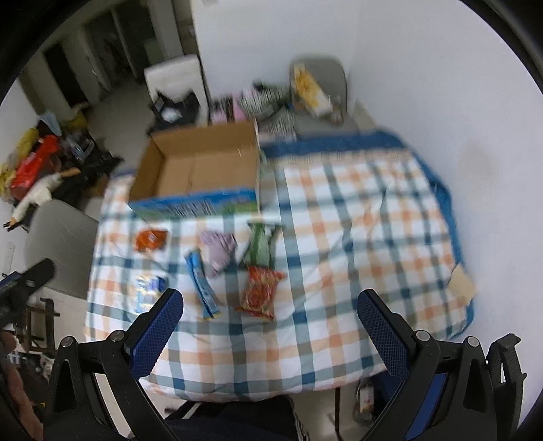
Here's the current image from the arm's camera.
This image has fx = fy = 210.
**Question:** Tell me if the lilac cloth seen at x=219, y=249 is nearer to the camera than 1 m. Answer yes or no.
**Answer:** Yes

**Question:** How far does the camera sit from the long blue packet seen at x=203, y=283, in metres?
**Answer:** Roughly 0.448 m from the viewpoint.

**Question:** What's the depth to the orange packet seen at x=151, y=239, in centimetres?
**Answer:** That's 46.2 cm.

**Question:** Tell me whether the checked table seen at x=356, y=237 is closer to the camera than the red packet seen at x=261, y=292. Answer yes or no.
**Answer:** No

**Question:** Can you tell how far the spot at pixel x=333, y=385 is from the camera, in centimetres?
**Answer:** Its depth is about 37.2 cm.

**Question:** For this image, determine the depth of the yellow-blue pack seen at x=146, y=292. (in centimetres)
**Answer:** The camera is 45.4 cm from the yellow-blue pack seen at x=146, y=292.

